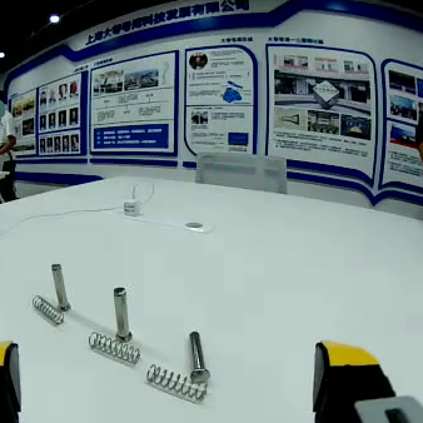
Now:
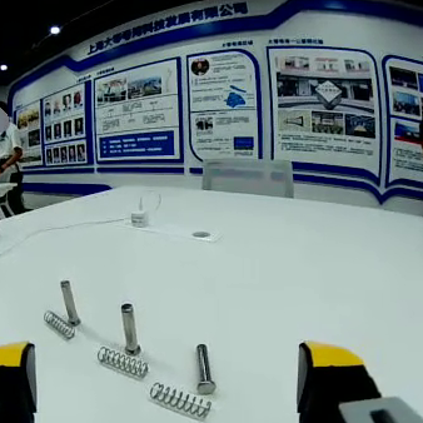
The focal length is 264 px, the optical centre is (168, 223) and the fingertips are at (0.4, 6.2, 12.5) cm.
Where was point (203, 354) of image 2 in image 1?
[196, 342]
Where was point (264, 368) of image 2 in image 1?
[259, 357]
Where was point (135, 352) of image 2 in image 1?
[127, 338]
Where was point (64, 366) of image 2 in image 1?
[53, 352]
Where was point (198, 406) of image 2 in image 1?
[196, 389]
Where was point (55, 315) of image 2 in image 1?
[44, 301]
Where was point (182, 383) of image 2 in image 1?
[176, 369]
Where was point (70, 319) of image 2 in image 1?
[60, 304]
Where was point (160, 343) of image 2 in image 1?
[152, 330]
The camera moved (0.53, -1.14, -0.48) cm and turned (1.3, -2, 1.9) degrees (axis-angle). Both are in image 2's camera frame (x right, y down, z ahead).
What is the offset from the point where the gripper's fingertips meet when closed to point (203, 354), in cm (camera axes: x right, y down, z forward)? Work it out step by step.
Same point in image 1: (196, 342)
Lens distortion: too large to triangulate
Estimated depth ≈ 22.7 cm
Right of the camera ≈ 3.3 cm
Down from the camera ≈ 12.5 cm
Offset = (right, down, depth) − fingertips = (3.3, 12.5, 22.7) − (0.4, 6.2, 12.5) = (2.9, 6.3, 10.2) cm
Is that point where the fingertips would close? no
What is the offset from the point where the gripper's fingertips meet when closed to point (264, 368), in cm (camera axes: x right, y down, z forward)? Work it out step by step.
Same point in image 1: (259, 357)
Lens distortion: too large to triangulate
Estimated depth ≈ 21.6 cm
Right of the camera ≈ 9.3 cm
Down from the camera ≈ 14.1 cm
Offset = (right, down, depth) − fingertips = (9.3, 14.1, 21.6) − (0.4, 6.2, 12.5) = (8.9, 7.9, 9.1) cm
Is that point where the fingertips would close? no
